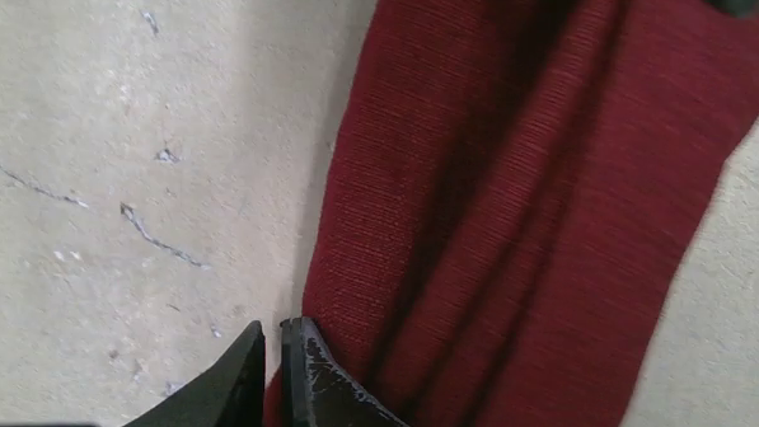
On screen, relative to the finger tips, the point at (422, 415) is lower.
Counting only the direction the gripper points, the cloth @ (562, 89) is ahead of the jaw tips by 4 cm.
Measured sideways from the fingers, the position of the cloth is 7 cm to the right.
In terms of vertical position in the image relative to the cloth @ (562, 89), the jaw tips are further down.
